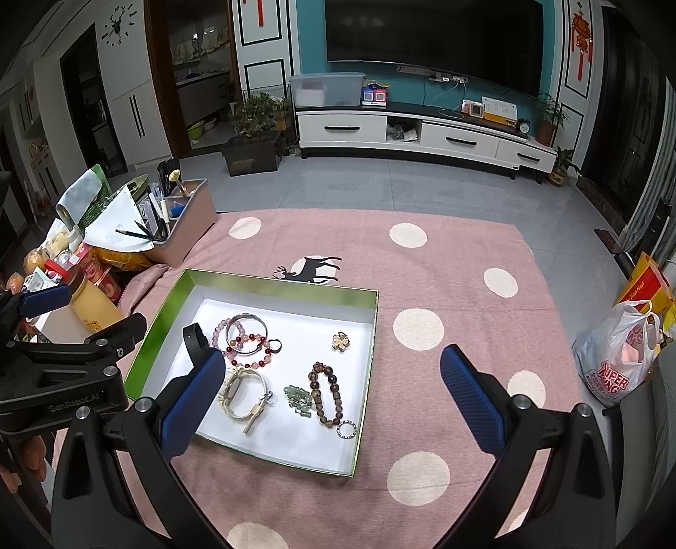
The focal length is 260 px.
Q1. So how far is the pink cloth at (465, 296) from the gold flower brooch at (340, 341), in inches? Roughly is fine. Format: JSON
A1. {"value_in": 8}

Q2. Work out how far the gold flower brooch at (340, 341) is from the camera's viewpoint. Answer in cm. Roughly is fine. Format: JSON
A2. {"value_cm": 32}

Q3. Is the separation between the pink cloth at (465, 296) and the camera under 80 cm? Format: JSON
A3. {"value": true}

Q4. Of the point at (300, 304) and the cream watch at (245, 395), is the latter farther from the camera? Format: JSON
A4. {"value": false}

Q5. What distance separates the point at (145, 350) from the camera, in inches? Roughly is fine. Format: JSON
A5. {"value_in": 10}

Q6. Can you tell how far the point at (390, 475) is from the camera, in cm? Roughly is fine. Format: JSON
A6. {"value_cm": 22}

